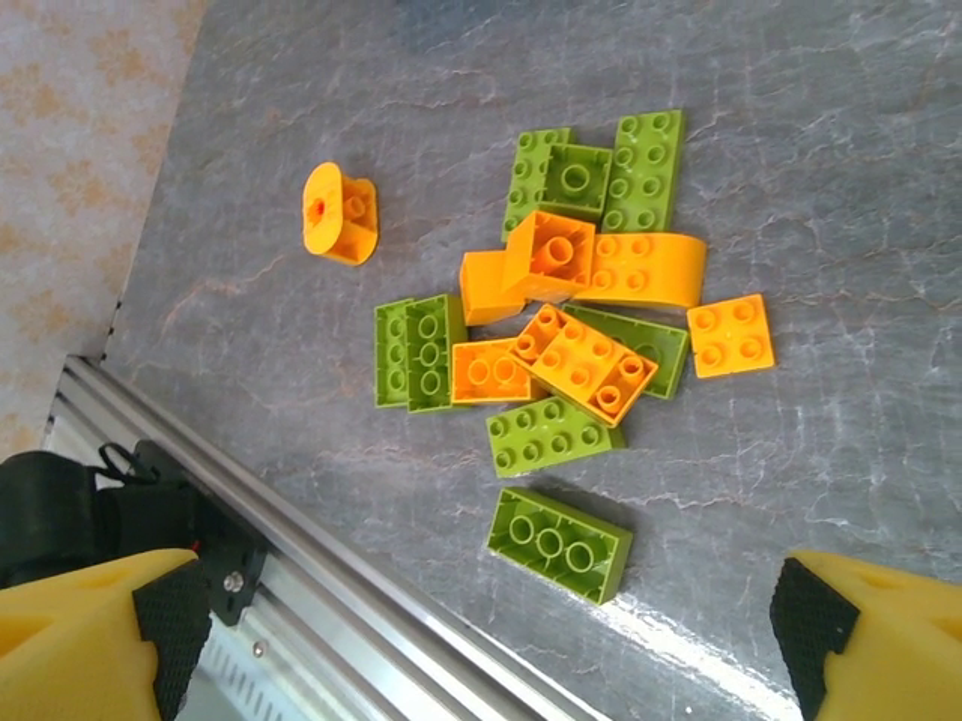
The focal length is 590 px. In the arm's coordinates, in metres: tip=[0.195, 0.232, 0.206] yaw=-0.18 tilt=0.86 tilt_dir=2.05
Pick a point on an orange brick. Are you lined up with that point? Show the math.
Orange brick: at (729, 329)
Where the gripper would land if lowered vertically: (751, 507)
Gap right in the image ≈ -0.001 m
Gap up in the image ≈ 0.076 m
Image right, in the arm's axes = (cos(yaw), sin(yaw)) = (cos(-0.18), sin(-0.18)) = (0.984, -0.179)
Image up, in the arm's axes = (-sin(yaw), cos(yaw)) = (0.179, 0.984)
Move = gap right · image right + gap up · image up = -0.001 · (0.984, -0.179) + 0.076 · (0.179, 0.984) = (0.013, 0.075) m
Target = tip + move = (0.195, 0.232) + (0.013, 0.075) = (0.208, 0.307) m
Distance to move = √(0.013² + 0.075²) = 0.076 m
Lined up (within 0.02 m)? 0.076 ≥ 0.02, so no
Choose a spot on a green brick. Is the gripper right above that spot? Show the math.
Green brick: at (568, 547)
Where the gripper would land if lowered vertically: (751, 507)
Gap right in the image ≈ -0.075 m
Gap up in the image ≈ -0.019 m
Image right, in the arm's axes = (cos(yaw), sin(yaw)) = (cos(-0.18), sin(-0.18)) = (0.984, -0.179)
Image up, in the arm's axes = (-sin(yaw), cos(yaw)) = (0.179, 0.984)
Move = gap right · image right + gap up · image up = -0.075 · (0.984, -0.179) + (-0.019) · (0.179, 0.984) = (-0.077, -0.005) m
Target = tip + move = (0.195, 0.232) + (-0.077, -0.005) = (0.118, 0.227) m
Distance to move = √((-0.077)² + (-0.005)²) = 0.077 m
Lined up (within 0.02 m)? 0.077 ≥ 0.02, so no
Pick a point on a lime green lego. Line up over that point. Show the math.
Lime green lego: at (432, 319)
Where the gripper would land if lowered vertically: (751, 507)
Gap right in the image ≈ -0.158 m
Gap up in the image ≈ 0.101 m
Image right, in the arm's axes = (cos(yaw), sin(yaw)) = (cos(-0.18), sin(-0.18)) = (0.984, -0.179)
Image up, in the arm's axes = (-sin(yaw), cos(yaw)) = (0.179, 0.984)
Move = gap right · image right + gap up · image up = -0.158 · (0.984, -0.179) + 0.101 · (0.179, 0.984) = (-0.137, 0.128) m
Target = tip + move = (0.195, 0.232) + (-0.137, 0.128) = (0.058, 0.360) m
Distance to move = √((-0.137)² + 0.128²) = 0.187 m
Lined up before moving (within 0.02 m)? 0.187 ≥ 0.02, so no
